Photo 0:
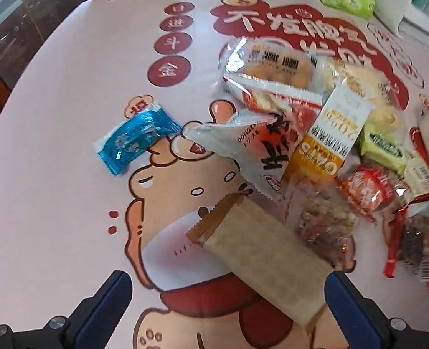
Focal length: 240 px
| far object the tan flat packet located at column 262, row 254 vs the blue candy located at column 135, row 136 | The blue candy |
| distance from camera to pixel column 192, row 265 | 17.9 cm |
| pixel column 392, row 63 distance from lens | 31.7 cm |
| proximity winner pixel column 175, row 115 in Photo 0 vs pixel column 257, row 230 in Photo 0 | Pixel column 257, row 230 in Photo 0 |
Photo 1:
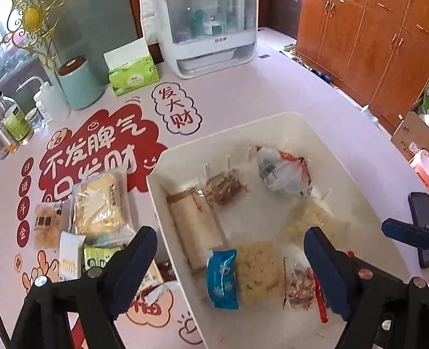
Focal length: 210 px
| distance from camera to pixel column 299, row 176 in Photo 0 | 19.0 cm |
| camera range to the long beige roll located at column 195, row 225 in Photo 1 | 29.0 cm |
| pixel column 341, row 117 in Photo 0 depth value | 19.5 cm |
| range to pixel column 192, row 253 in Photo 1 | 27.1 cm |
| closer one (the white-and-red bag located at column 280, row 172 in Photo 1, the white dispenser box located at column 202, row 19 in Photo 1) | The white-and-red bag |
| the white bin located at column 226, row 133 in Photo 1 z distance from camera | 28.9 cm |
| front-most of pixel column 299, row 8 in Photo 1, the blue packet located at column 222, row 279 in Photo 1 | The blue packet located at column 222, row 279 in Photo 1 |
